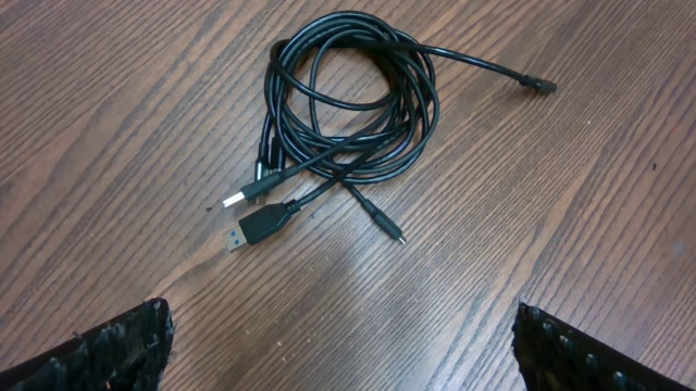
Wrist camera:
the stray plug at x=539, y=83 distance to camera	25.9 cm.
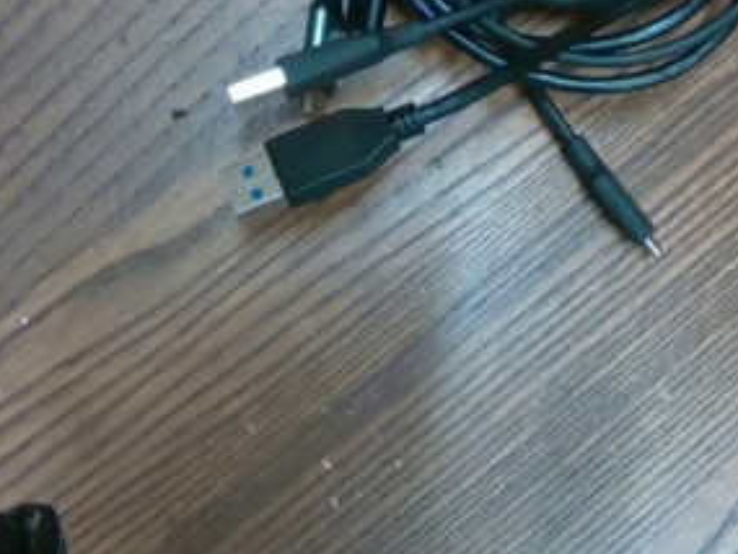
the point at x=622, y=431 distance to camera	23.7 cm.
